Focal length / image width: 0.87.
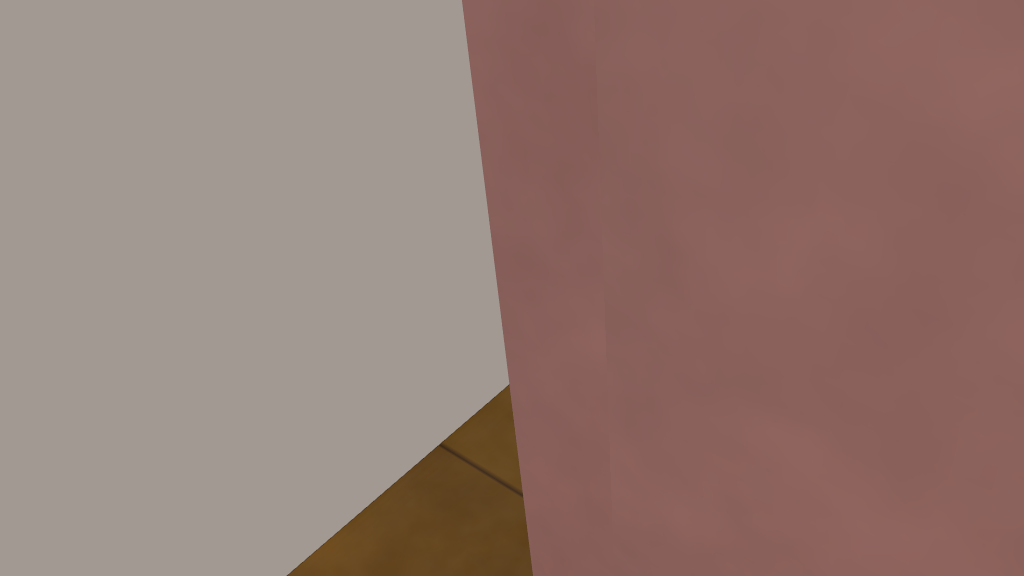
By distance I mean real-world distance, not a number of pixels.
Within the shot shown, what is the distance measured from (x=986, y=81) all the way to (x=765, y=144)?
0.084 meters

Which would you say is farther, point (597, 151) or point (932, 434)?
point (597, 151)

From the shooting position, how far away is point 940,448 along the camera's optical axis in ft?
1.204

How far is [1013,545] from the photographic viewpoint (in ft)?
1.205

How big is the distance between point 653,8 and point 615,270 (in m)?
0.136

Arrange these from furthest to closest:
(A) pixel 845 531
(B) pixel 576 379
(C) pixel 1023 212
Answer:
(B) pixel 576 379 → (A) pixel 845 531 → (C) pixel 1023 212

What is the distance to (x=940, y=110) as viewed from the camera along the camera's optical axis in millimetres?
297

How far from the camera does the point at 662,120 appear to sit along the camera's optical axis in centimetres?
37.6

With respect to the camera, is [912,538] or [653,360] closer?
[912,538]

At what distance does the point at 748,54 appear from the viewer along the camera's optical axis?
1.094ft

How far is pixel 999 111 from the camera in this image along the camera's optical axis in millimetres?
284

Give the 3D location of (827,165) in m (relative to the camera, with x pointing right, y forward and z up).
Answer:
(0.118, 0.335, 0.046)

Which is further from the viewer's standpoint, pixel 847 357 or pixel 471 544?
pixel 471 544

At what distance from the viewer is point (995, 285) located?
315 millimetres

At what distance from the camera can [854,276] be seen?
1.155 feet

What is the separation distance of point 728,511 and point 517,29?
273 mm

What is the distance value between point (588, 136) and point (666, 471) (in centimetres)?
20.0

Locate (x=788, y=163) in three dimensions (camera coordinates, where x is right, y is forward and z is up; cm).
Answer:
(10.6, 34.6, 4.8)

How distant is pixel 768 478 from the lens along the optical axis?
446 mm

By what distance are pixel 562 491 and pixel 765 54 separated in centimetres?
34.4

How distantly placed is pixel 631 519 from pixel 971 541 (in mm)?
210

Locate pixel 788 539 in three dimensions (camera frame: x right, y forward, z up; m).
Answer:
(0.141, 0.460, -0.129)

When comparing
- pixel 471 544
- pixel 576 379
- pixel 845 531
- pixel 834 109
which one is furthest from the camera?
pixel 471 544
